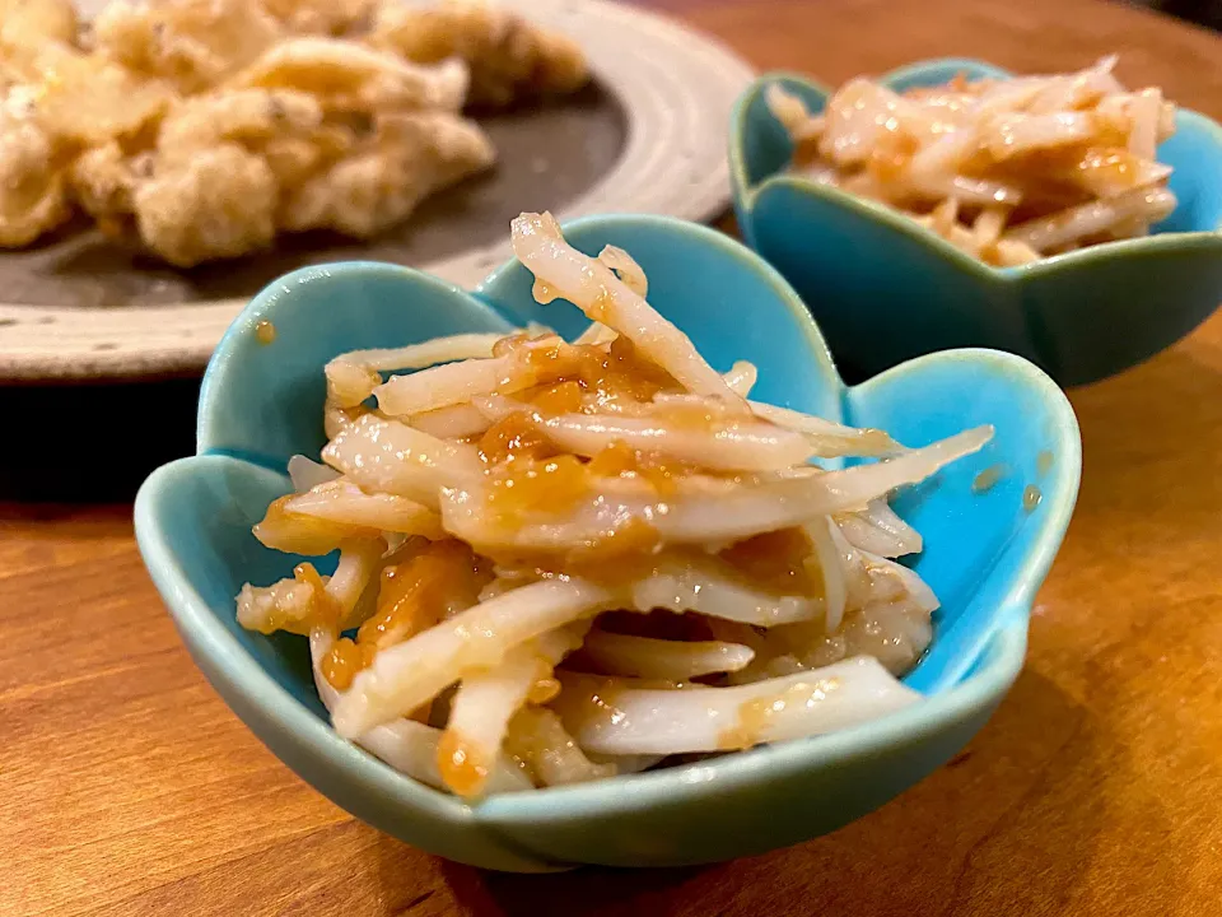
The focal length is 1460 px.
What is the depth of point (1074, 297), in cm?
19.0
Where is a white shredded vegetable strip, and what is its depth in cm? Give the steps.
Location: (713, 503)
Edges: (453, 534), (992, 434)
Size in pixels = √((992 − 453)² + (534 − 434)²) = 548 px
Physical size ≈ 5.2 cm
Distance from the camera = focal length × physical size / size in pixels = 1460 × 5.2 / 548 = 13.9 cm
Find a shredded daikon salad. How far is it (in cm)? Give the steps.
Location: (588, 550)
Edges: (257, 535), (929, 591)
Size in pixels = √((929 − 257)² + (591 − 535)²) = 674 px
Physical size ≈ 6.5 cm
Distance from the camera = focal length × physical size / size in pixels = 1460 × 6.5 / 674 = 14.1 cm
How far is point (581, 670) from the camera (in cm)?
14.2
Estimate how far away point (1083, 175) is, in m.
0.20
